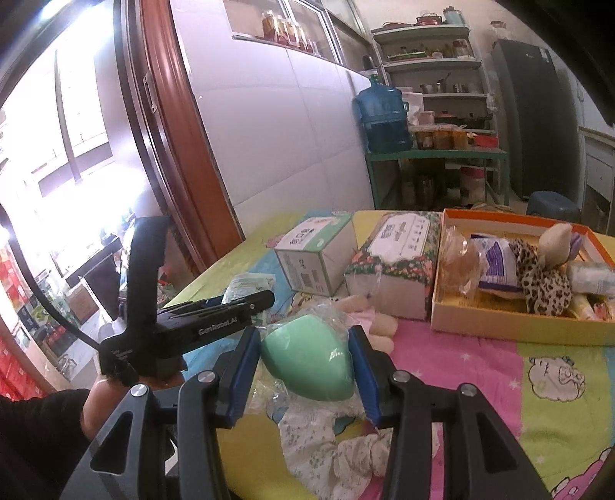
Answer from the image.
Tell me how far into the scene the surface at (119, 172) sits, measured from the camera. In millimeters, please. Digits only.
617

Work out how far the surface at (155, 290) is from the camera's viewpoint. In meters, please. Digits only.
0.138

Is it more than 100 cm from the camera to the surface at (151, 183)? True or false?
false

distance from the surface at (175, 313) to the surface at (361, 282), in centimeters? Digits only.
17.2

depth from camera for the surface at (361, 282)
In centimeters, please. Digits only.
22.2

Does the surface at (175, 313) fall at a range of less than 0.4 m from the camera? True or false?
true

